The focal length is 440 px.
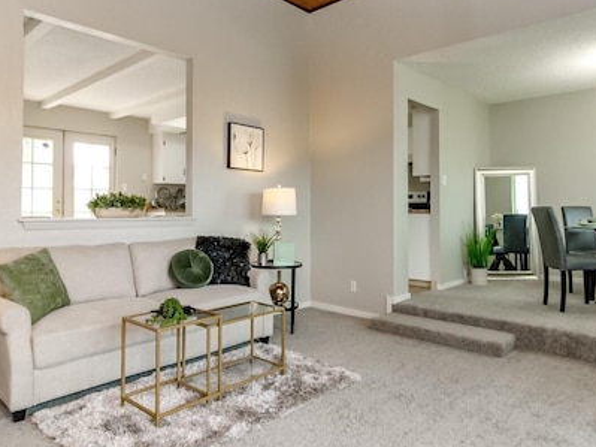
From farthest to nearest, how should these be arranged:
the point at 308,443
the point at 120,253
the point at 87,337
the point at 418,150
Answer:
the point at 418,150
the point at 120,253
the point at 87,337
the point at 308,443

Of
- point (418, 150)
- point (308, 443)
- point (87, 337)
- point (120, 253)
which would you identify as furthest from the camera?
point (418, 150)

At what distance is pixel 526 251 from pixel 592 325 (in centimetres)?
243

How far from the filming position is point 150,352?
2.94 meters

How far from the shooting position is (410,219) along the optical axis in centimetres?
570

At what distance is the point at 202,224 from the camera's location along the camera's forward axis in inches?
166

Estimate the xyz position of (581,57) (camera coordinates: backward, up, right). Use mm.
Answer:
(-4157, 1632, 2799)

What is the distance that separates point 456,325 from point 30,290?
125 inches

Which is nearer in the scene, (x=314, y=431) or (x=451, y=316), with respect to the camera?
(x=314, y=431)

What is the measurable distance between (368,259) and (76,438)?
302 cm

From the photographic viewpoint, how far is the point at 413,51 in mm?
4198

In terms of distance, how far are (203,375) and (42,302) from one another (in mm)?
1068

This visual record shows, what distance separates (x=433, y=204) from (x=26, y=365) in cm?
426

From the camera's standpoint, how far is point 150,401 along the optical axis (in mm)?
2618

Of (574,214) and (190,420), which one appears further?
(574,214)

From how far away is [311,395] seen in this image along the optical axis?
8.74ft

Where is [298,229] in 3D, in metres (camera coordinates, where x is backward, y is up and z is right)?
(-5.00, -0.06, 0.02)

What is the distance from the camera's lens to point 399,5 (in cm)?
429

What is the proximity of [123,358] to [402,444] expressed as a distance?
61.6 inches

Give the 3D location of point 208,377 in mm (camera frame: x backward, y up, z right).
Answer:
(-2545, -859, -491)

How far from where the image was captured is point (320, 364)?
10.5 feet

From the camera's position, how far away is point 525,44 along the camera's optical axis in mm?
3857

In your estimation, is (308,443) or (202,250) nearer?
(308,443)
